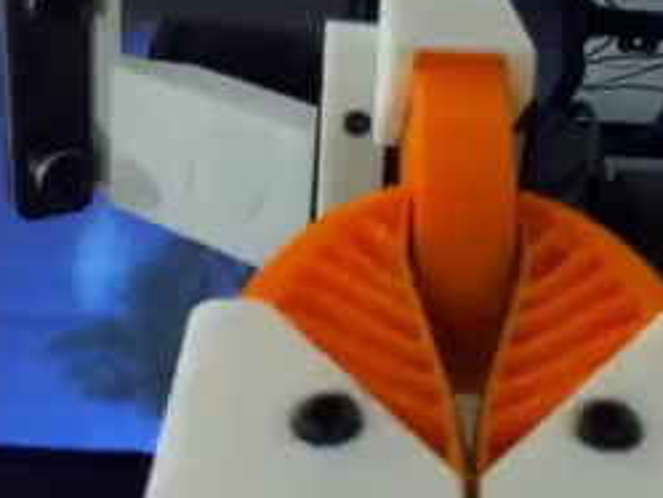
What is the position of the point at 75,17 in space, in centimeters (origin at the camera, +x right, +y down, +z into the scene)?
(-8.3, -7.7, 32.7)

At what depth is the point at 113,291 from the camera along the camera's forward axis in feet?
8.804

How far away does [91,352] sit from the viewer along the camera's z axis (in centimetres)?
261.2

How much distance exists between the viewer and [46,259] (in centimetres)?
273.5

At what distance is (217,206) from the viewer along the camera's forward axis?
1.092 feet

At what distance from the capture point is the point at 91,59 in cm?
33.6

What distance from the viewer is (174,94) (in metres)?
0.325

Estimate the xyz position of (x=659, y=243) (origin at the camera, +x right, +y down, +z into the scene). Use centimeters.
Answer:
(13.9, -0.2, 40.3)

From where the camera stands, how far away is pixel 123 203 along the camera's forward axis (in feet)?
1.158

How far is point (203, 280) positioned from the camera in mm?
2693

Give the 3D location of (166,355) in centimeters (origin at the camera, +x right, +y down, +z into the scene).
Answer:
(-41.5, 26.8, 260.2)

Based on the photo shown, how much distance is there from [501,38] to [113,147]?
0.166m

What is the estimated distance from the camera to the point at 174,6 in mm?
3094
